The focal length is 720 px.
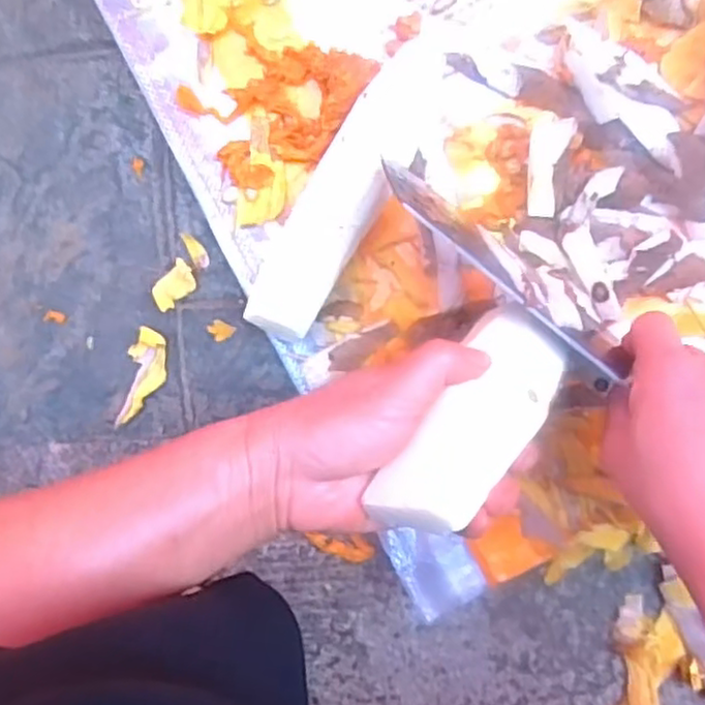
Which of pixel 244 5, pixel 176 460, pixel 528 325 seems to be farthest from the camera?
pixel 244 5

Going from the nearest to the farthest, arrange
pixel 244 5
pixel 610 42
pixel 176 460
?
pixel 176 460, pixel 610 42, pixel 244 5

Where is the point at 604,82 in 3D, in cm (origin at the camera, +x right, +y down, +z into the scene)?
(13.6, -14.6, 38.9)

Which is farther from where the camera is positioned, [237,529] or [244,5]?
[244,5]

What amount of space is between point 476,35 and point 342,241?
0.142 metres

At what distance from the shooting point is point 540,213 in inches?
15.82

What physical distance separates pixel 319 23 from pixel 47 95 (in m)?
0.180

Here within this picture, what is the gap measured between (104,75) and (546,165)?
0.907 ft

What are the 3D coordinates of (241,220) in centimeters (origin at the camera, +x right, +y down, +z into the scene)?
(-6.8, -8.0, 43.7)

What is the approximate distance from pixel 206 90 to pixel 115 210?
95mm

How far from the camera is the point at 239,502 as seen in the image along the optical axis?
302mm

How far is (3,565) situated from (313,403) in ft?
0.438

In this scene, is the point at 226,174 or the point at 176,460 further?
the point at 226,174

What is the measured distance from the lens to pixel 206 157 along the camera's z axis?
1.439ft

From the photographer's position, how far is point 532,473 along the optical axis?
1.350ft

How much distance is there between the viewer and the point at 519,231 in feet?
1.355

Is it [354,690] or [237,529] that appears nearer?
[237,529]

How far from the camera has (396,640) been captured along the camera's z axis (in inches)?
17.82

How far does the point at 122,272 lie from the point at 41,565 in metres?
0.240

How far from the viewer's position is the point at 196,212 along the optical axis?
1.464 ft

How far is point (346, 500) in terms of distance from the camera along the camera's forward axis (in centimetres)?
31.8

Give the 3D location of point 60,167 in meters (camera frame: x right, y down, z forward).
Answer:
(-0.187, -0.118, 0.459)

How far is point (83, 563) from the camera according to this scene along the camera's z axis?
10.46 inches
